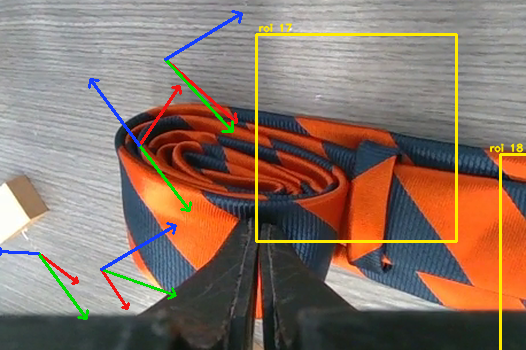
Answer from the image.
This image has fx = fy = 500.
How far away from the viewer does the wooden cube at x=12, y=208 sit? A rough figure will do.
28 cm.
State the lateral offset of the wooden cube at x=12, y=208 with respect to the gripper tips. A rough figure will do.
Left 14 cm.
